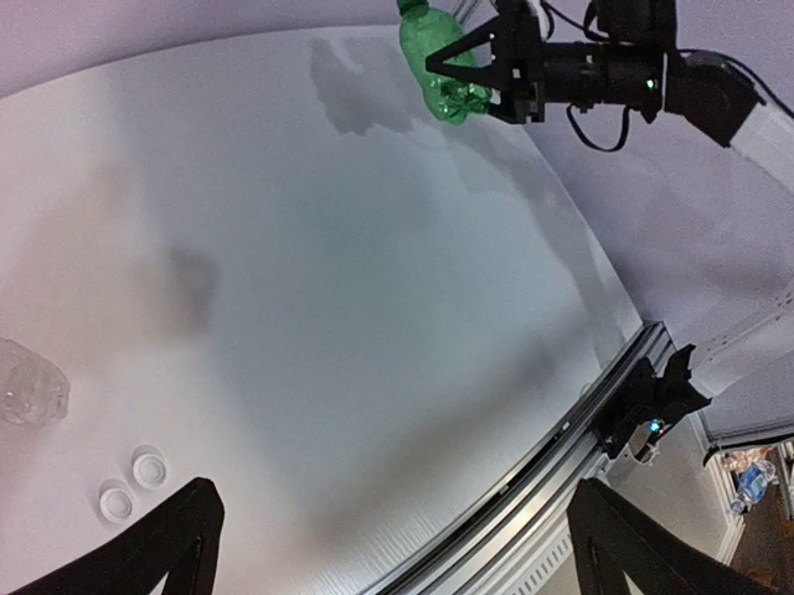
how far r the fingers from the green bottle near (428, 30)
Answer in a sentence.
Distance from the claw tips to the green bottle near (428, 30) is estimated at 38 cm.
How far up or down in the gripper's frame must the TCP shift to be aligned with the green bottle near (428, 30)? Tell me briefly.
Move the gripper 16 cm up.
